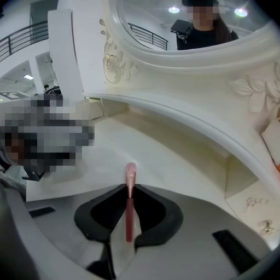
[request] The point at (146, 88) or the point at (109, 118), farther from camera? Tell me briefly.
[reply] Probably the point at (109, 118).
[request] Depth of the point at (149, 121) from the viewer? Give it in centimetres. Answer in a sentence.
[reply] It's roughly 25.5 centimetres from the lens.
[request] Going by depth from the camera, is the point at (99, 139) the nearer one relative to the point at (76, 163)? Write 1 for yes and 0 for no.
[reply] 0
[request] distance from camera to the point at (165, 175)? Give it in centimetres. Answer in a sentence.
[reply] It's roughly 13.0 centimetres from the lens.
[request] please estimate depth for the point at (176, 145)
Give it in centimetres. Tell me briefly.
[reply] Depth: 17.8 centimetres.
